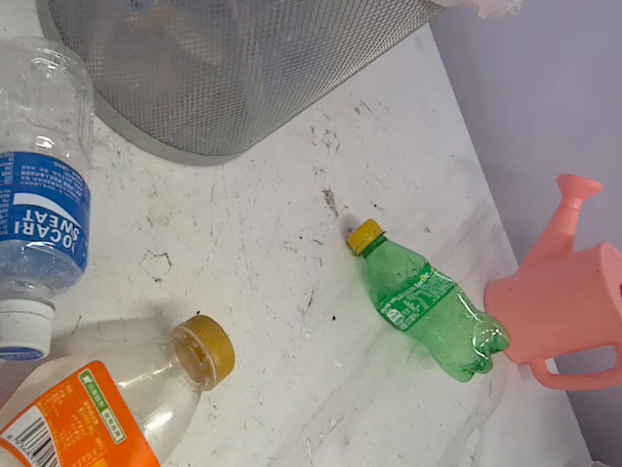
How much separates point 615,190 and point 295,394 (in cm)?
56.0

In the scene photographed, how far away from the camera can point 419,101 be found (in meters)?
0.736

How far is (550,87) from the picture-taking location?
0.820 metres

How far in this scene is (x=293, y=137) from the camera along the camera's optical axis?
513 millimetres

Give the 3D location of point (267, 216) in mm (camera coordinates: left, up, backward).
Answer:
(41, 13, -444)

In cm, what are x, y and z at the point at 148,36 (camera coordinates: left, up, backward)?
(9.9, 11.0, -30.6)

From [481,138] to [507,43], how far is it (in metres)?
0.127

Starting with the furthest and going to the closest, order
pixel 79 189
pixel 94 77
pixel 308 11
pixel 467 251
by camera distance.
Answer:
pixel 467 251 → pixel 94 77 → pixel 308 11 → pixel 79 189

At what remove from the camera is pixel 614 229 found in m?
0.766

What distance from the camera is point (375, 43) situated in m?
0.322

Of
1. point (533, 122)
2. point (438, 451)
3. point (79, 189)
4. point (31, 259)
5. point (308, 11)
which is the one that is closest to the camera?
point (31, 259)

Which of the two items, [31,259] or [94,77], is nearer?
[31,259]

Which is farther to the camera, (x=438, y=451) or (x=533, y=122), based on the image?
(x=533, y=122)

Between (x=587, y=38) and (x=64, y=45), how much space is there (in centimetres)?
69.5

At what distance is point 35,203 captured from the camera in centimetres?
23.1

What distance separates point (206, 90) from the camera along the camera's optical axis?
0.332 meters

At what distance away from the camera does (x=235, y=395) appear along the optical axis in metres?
0.353

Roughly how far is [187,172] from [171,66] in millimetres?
95

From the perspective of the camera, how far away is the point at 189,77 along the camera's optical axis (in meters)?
0.323

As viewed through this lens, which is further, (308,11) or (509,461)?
(509,461)

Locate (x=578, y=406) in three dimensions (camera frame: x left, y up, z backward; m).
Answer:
(-0.341, -0.219, -0.782)

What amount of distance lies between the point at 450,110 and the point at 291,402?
52.9 cm

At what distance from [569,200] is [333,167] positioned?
279mm
